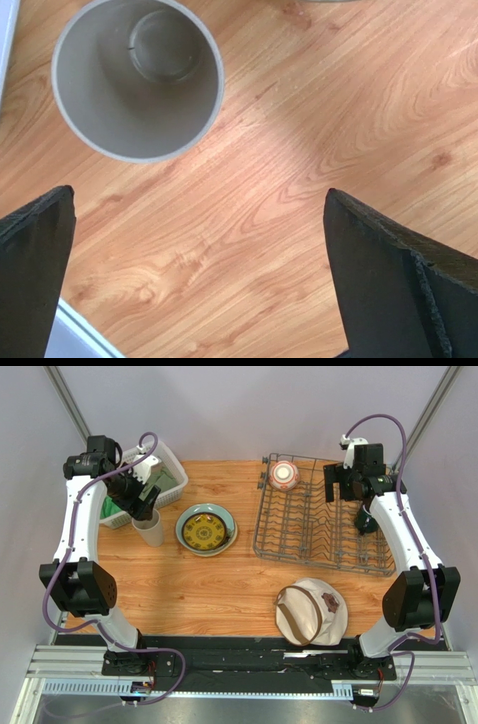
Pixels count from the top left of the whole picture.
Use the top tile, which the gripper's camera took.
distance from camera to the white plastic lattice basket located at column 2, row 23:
246 millimetres
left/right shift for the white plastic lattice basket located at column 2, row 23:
107 millimetres to the left
